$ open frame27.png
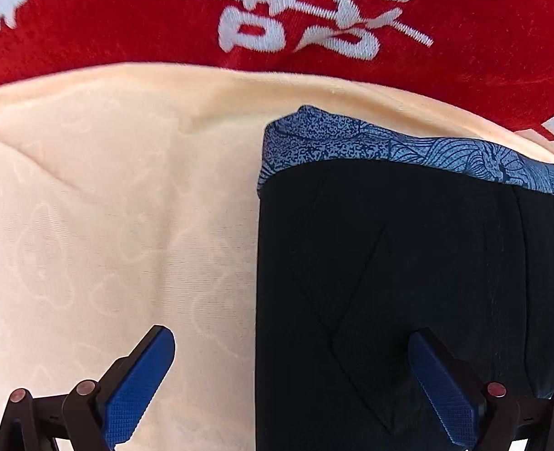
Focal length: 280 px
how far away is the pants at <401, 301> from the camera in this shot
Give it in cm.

11.6 cm

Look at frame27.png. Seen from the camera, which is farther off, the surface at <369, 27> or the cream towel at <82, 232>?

the cream towel at <82, 232>

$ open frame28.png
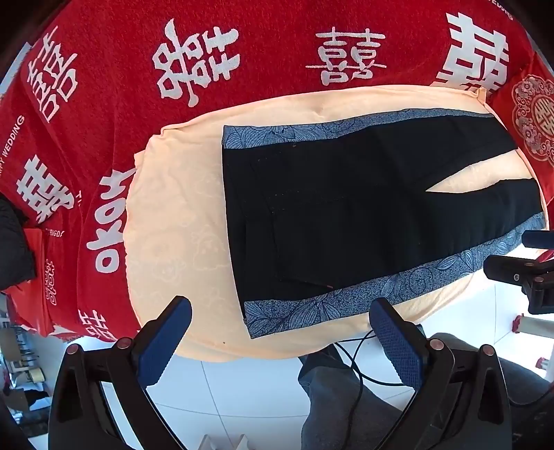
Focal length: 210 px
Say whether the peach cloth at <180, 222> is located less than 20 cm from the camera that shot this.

no

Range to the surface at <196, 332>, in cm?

35.6 cm

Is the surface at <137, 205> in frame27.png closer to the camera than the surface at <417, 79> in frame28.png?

yes

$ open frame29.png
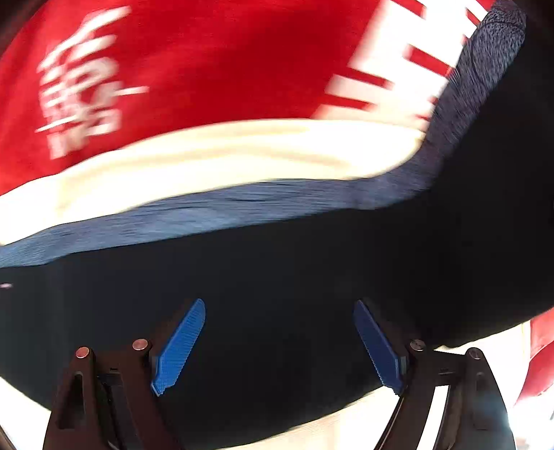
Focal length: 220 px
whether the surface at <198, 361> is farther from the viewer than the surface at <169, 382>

yes

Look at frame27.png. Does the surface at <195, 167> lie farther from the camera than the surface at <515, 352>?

yes

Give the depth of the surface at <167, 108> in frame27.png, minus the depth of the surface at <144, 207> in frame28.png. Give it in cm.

-19.9 cm

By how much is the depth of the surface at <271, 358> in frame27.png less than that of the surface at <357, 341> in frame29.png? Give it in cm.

5.3 cm

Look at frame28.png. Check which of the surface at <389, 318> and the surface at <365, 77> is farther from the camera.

the surface at <365, 77>

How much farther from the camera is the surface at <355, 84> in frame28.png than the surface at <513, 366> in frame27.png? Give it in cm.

26.2 cm

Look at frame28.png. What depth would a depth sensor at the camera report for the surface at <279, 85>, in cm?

39.7 cm

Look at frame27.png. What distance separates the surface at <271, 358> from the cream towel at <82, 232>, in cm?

17.4 cm

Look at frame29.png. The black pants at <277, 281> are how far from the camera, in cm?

18.7 cm

